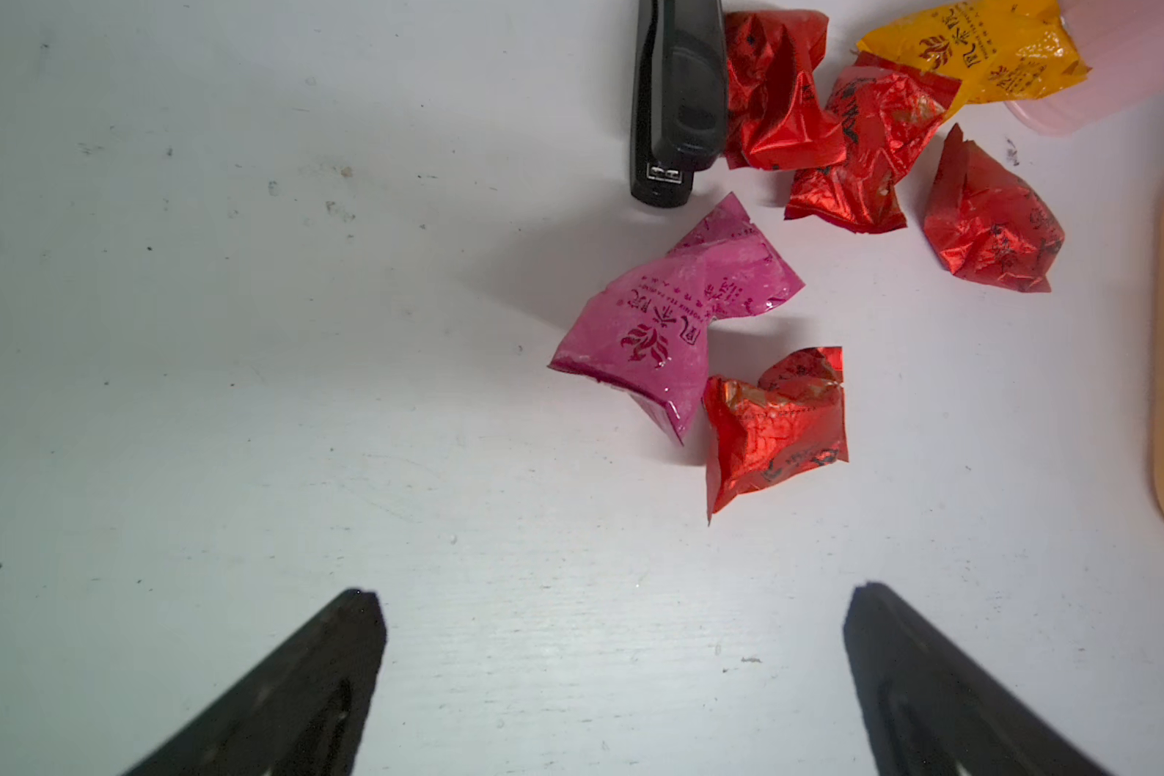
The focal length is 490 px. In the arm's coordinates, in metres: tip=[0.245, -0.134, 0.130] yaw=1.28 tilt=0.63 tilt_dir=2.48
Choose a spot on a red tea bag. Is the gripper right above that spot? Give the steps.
Red tea bag: pixel (785, 136)
Going straight down, the gripper lands at: (547, 487)
Gap right in the image: about 0.096 m
Gap up in the image: about 0.143 m
Image right, in the arm's axes = (cos(yaw), sin(yaw)) = (cos(1.28), sin(1.28)) = (0.287, 0.958)
Image up, in the arm's axes = (-sin(yaw), cos(yaw)) = (-0.958, 0.287)
Move = gap right * image right + gap up * image up = 0.096 * (0.287, 0.958) + 0.143 * (-0.958, 0.287) = (-0.109, 0.133) m
New position = tip + move = (0.245, -0.134) + (-0.109, 0.133) = (0.136, -0.001) m
Length of the move = sqrt((-0.109)^2 + 0.133^2) = 0.172 m
Lined up (within 0.02 m)? 0.172 >= 0.02, so no
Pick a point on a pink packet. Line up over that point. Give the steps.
Pink packet: pixel (634, 343)
Going straight down, the gripper lands at: (547, 487)
Gap right in the image: about 0.021 m
Gap up in the image: about 0.054 m
Image right, in the arm's axes = (cos(yaw), sin(yaw)) = (cos(1.28), sin(1.28)) = (0.287, 0.958)
Image up, in the arm's axes = (-sin(yaw), cos(yaw)) = (-0.958, 0.287)
Move = gap right * image right + gap up * image up = 0.021 * (0.287, 0.958) + 0.054 * (-0.958, 0.287) = (-0.046, 0.036) m
New position = tip + move = (0.245, -0.134) + (-0.046, 0.036) = (0.199, -0.098) m
Length of the move = sqrt((-0.046)^2 + 0.036^2) = 0.058 m
Lined up already (within 0.02 m)? 0.058 >= 0.02, so no
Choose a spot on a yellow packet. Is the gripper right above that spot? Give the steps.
Yellow packet: pixel (995, 40)
Going straight down, the gripper lands at: (547, 487)
Gap right in the image: about 0.205 m
Gap up in the image: about 0.196 m
Image right, in the arm's axes = (cos(yaw), sin(yaw)) = (cos(1.28), sin(1.28)) = (0.287, 0.958)
Image up, in the arm's axes = (-sin(yaw), cos(yaw)) = (-0.958, 0.287)
Move = gap right * image right + gap up * image up = 0.205 * (0.287, 0.958) + 0.196 * (-0.958, 0.287) = (-0.129, 0.253) m
New position = tip + move = (0.245, -0.134) + (-0.129, 0.253) = (0.116, 0.119) m
Length of the move = sqrt((-0.129)^2 + 0.253^2) = 0.284 m
Lined up (within 0.02 m)? 0.284 >= 0.02, so no
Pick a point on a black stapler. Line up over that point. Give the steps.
Black stapler: pixel (682, 81)
Going straight down, the gripper lands at: (547, 487)
Gap right in the image: about 0.046 m
Gap up in the image: about 0.156 m
Image right, in the arm's axes = (cos(yaw), sin(yaw)) = (cos(1.28), sin(1.28)) = (0.287, 0.958)
Image up, in the arm's axes = (-sin(yaw), cos(yaw)) = (-0.958, 0.287)
Move = gap right * image right + gap up * image up = 0.046 * (0.287, 0.958) + 0.156 * (-0.958, 0.287) = (-0.136, 0.089) m
New position = tip + move = (0.245, -0.134) + (-0.136, 0.089) = (0.109, -0.045) m
Length of the move = sqrt((-0.136)^2 + 0.089^2) = 0.163 m
Lined up already (within 0.02 m)? 0.163 >= 0.02, so no
